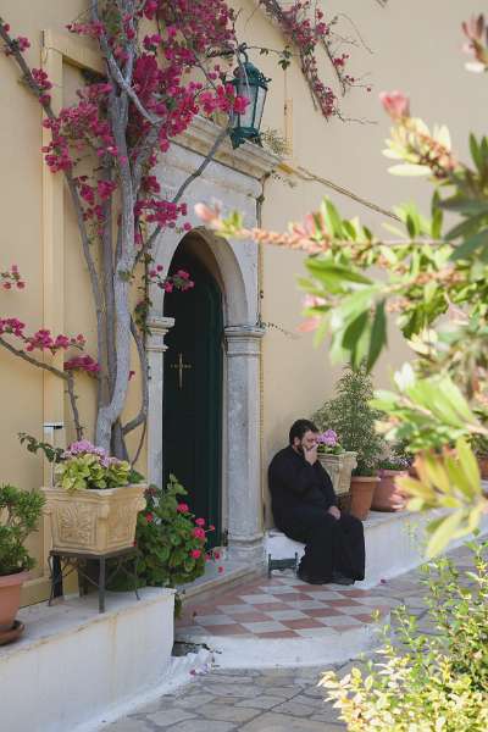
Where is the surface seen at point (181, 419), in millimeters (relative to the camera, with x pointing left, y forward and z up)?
(499, 7246, -421)

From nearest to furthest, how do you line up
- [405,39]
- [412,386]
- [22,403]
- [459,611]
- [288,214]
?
1. [412,386]
2. [459,611]
3. [22,403]
4. [288,214]
5. [405,39]

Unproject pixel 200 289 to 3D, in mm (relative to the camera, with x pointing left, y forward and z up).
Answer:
(339, 7148, 597)

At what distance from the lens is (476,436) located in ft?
5.19

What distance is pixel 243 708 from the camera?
4.32 metres

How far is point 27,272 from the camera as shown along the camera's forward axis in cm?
480

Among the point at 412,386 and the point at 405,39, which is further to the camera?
the point at 405,39

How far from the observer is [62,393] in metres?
4.98

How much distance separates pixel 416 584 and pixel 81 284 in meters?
3.76

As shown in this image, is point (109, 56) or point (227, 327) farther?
point (227, 327)

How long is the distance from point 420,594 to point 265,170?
11.3ft

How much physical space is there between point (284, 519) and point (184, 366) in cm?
142

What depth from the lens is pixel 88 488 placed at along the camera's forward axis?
14.6 feet

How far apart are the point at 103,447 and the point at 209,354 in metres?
2.04

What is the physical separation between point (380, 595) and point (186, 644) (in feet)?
6.47

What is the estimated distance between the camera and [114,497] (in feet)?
14.5

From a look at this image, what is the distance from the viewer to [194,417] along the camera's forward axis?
7.20 metres

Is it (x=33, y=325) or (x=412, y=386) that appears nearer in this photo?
(x=412, y=386)

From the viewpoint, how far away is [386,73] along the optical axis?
9.70 metres

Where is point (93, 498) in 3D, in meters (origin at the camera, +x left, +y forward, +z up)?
(0.73, 4.40, -0.64)

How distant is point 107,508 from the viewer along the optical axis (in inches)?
172

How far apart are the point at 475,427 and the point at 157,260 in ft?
15.3

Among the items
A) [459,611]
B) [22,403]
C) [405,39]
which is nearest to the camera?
[459,611]
